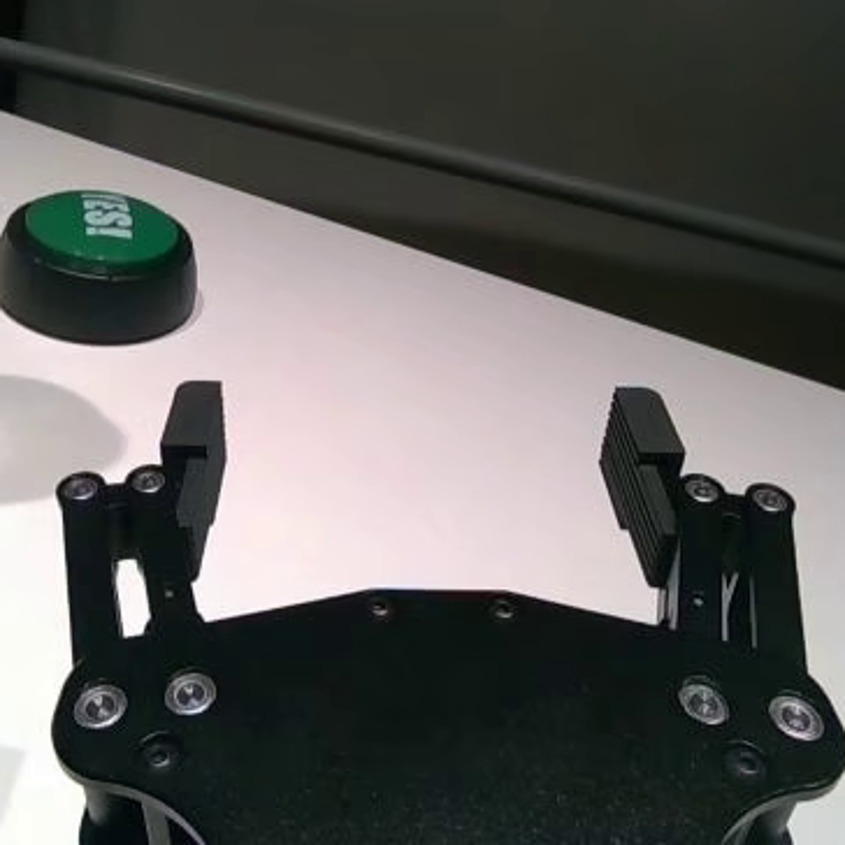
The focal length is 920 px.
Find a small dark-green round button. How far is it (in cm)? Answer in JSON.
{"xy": [96, 265], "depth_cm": 36.9}
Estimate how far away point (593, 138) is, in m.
1.022
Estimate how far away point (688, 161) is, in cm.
102.1
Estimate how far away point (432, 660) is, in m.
0.107
